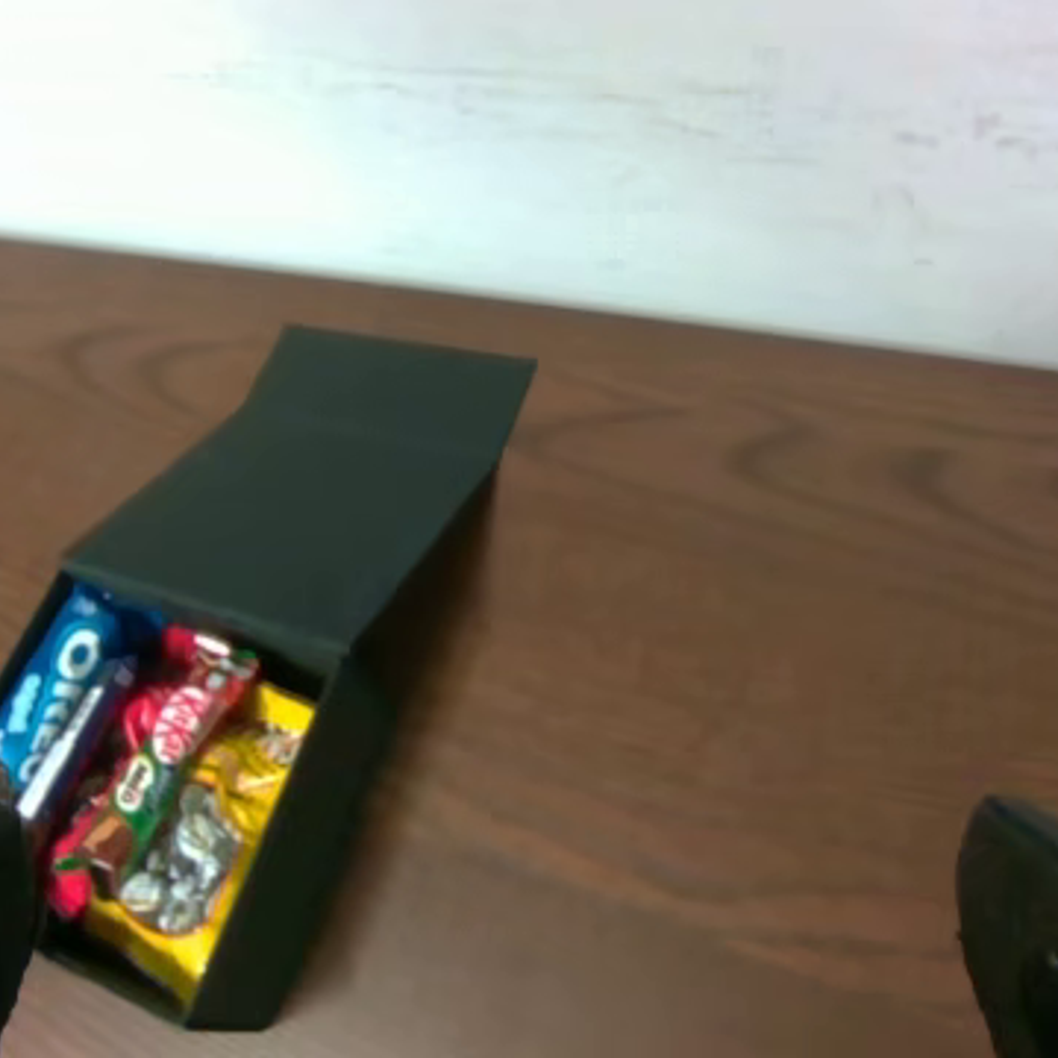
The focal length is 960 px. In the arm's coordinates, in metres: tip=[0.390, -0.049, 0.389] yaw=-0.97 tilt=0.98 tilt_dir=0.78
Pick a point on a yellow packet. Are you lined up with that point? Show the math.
Yellow packet: pixel (160, 924)
Spot straight below the gripper: (707, 1031)
Gap right in the image ≈ -0.255 m
Gap up in the image ≈ 0.045 m
Image right, in the arm's axes = (cos(yaw), sin(yaw)) = (cos(-0.97), sin(-0.97)) = (0.565, -0.825)
Image up, in the arm's axes = (-sin(yaw), cos(yaw)) = (0.825, 0.565)
Move = gap right · image right + gap up · image up = -0.255 · (0.565, -0.825) + 0.045 · (0.825, 0.565) = (-0.107, 0.236) m
New position = tip + move = (0.390, -0.049) + (-0.107, 0.236) = (0.283, 0.187) m
Distance to move = √((-0.107)² + 0.236²) = 0.259 m
Lined up (within 0.02 m)? 0.259 ≥ 0.02, so no
